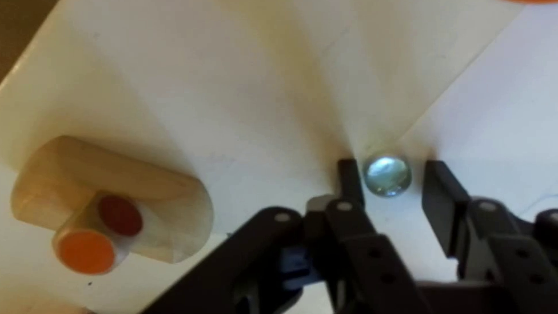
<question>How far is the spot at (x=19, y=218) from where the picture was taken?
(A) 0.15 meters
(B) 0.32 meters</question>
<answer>(A)</answer>
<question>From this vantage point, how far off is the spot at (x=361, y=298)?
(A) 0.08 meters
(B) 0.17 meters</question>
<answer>(A)</answer>
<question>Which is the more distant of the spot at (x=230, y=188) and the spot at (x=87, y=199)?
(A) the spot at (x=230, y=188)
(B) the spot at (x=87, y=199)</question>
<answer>(A)</answer>
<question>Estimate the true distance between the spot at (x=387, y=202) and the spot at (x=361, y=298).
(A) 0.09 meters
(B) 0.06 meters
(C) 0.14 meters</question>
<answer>(A)</answer>
